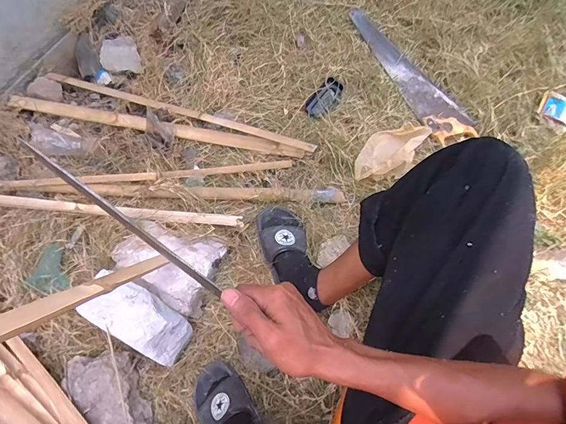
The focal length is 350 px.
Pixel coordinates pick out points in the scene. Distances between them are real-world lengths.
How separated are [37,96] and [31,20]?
0.177 meters

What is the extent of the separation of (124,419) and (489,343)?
619 millimetres

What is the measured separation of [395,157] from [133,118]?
0.643 metres

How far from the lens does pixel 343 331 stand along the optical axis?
70.5 cm

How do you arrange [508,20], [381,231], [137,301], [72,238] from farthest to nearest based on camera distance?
[508,20] → [72,238] → [137,301] → [381,231]

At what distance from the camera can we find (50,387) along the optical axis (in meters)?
0.631

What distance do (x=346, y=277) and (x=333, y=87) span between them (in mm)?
509

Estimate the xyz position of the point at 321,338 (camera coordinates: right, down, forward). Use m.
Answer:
(0.035, 0.117, 0.321)

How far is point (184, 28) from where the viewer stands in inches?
35.24

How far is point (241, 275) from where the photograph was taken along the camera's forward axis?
29.39 inches

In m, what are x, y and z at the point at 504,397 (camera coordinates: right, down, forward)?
(0.189, 0.158, 0.301)

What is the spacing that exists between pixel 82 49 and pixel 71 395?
852 mm

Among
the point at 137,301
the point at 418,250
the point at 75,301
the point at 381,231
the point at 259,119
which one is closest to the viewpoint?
the point at 75,301

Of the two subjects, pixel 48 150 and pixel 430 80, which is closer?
pixel 48 150

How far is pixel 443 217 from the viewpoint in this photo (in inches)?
17.87

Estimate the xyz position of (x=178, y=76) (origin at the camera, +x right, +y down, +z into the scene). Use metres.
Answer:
(-0.266, -0.345, 0.872)

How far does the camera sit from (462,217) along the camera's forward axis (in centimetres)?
42.7

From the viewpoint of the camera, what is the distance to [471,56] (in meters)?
0.876

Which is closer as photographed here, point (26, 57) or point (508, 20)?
point (26, 57)

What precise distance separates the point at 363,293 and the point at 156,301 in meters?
0.404

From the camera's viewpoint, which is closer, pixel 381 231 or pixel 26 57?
pixel 381 231

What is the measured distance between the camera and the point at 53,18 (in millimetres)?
869

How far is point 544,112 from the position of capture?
34.97 inches
